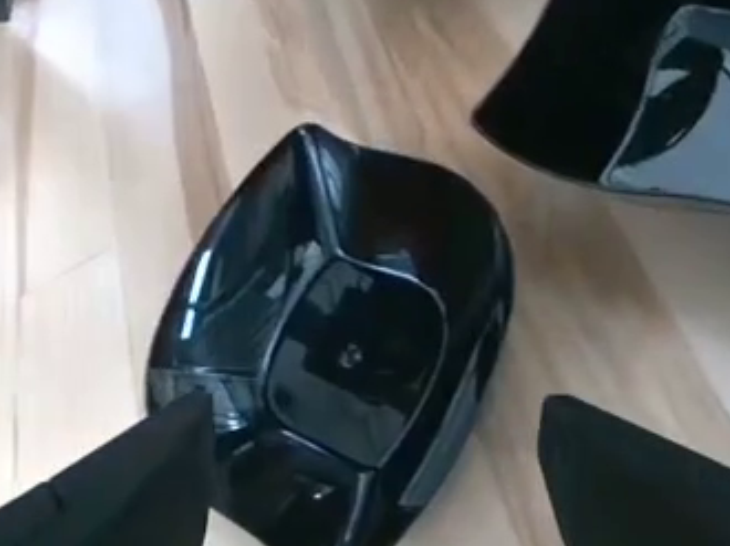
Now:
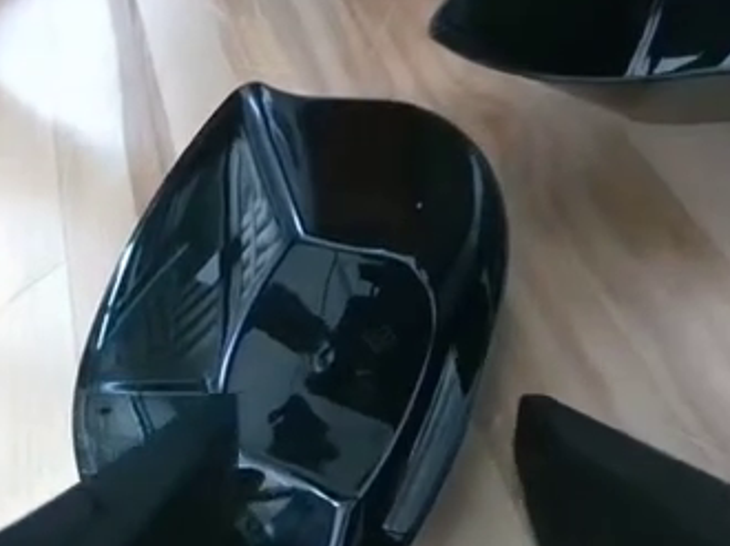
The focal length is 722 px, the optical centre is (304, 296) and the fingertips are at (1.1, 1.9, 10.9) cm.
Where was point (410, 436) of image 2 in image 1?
[432, 429]
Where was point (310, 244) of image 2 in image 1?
[347, 262]
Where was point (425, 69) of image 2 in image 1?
[452, 124]
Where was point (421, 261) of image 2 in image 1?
[441, 293]
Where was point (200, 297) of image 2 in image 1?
[267, 307]
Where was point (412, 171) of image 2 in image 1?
[442, 222]
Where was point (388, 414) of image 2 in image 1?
[403, 406]
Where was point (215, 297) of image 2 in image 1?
[275, 306]
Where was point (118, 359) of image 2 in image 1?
[208, 350]
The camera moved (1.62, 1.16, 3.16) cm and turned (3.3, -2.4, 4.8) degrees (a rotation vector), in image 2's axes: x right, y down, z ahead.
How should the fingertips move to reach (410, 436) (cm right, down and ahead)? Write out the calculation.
In image 1: (432, 429)
Lens distortion: small
Without the rotation = (432, 429) rotated by (-3.3, 2.4, -4.8) degrees = (478, 461)
Shift in x = 478 − 410 = 68 px
Pixels from centre = 478 − 304 = 174 px
Depth = (focal length × move right − pixels from centre × move ahead) ÷ shift = (722 × 1.62 − 174 × 3.16) ÷ 68 = (1169.64 − 549.84) ÷ 68 = 619.8 ÷ 68 = 9.1 cm
Right of the camera = (x − centre x) × depth ÷ focal length = (410 − 304) × 9.1 ÷ 722 = 1.3 cm
Down from the camera = (y − centre y) × depth ÷ focal length = (436 − 296) × 9.1 ÷ 722 = 1.8 cm
From the fingertips = (right, down, depth) − fingertips = (1.3, 1.8, 9.1) − (1.1, 1.9, 10.9) = (0.2, -0.1, -1.8) cm
If I closed now, would that point be between the fingertips? yes
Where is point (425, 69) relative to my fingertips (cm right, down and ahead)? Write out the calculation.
In image 1: (452, 124)
Lens distortion: small
Without the rotation = (452, 124) rotated by (-3.3, 2.4, -4.8) degrees = (469, 153)
Shift in y = 153 − 69 = 84 px
Pixels from centre = 153 − 296 = -143 px
Depth = (focal length × move down − pixels from centre × move ahead) ÷ shift = (722 × 1.16 − (-143) × 3.16) ÷ 84 = (837.52 − (-451.88)) ÷ 84 = 1289.4 ÷ 84 = 15.4 cm
Right of the camera = (x − centre x) × depth ÷ focal length = (425 − 304) × 15.4 ÷ 722 = 2.6 cm
Down from the camera = (y − centre y) × depth ÷ focal length = (69 − 296) × 15.4 ÷ 722 = -4.8 cm
From the fingertips = (right, down, depth) − fingertips = (2.6, -4.8, 15.4) − (1.1, 1.9, 10.9) = (1.5, -6.7, 4.5) cm
If I closed now, would that point be between the fingertips? no
